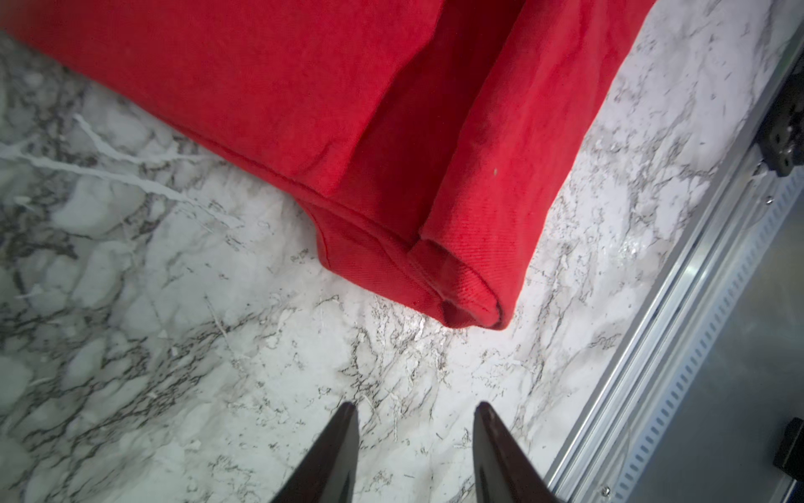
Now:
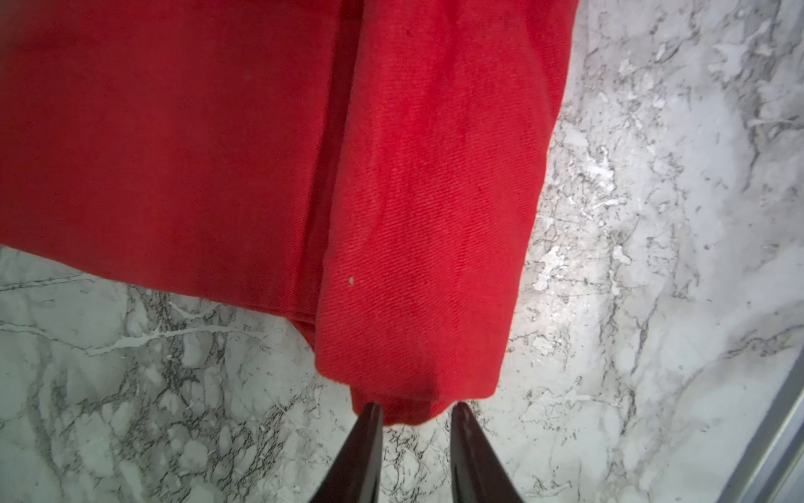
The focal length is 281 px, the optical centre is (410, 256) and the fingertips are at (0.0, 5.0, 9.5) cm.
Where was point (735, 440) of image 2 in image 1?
[579, 404]
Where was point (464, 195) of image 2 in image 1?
[551, 157]
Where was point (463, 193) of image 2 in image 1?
[552, 156]
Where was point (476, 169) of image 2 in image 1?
[560, 145]
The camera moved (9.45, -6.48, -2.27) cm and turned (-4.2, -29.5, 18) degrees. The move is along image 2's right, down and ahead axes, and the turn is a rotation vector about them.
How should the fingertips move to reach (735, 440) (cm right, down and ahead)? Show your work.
Same point in image 1: (579, 404)
Lens distortion: small
With the camera's turn undone = (579, 404) rotated by (4.2, 29.5, -18) degrees = (972, 348)
Disparity in x = 972 - 735 = 237 px
Pixels from centre = 972 - 410 = 562 px
Depth = (focal length * move right - pixels from centre * move ahead) / disparity = (281 * 9.45 - 562 * (-2.27)) / 237 = (2655.45 - (-1275.74)) / 237 = 3931.19 / 237 = 16.6 cm
Right of the camera ≈ 19.3 cm
Down from the camera ≈ 10.2 cm
Offset = (right, down, depth) - fingertips = (19.3, 10.2, 16.6) - (0.0, 5.0, 9.5) = (19.3, 5.2, 7.1) cm
If I closed now, would that point be between the fingertips? no
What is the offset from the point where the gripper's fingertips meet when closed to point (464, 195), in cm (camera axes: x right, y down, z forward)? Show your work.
Same point in image 1: (551, 157)
Lens distortion: small
With the camera's turn undone = (551, 157) rotated by (4.2, 29.5, -18) degrees = (759, -24)
Disparity in x = 759 - 464 = 295 px
Pixels from centre = 759 - 410 = 349 px
Depth = (focal length * move right - pixels from centre * move ahead) / disparity = (281 * 9.45 - 349 * (-2.27)) / 295 = (2655.45 - (-792.23)) / 295 = 3447.68 / 295 = 11.7 cm
Right of the camera ≈ 2.3 cm
Down from the camera ≈ -2.3 cm
Offset = (right, down, depth) - fingertips = (2.3, -2.3, 11.7) - (0.0, 5.0, 9.5) = (2.3, -7.3, 2.2) cm
If I closed now, would that point be between the fingertips? no
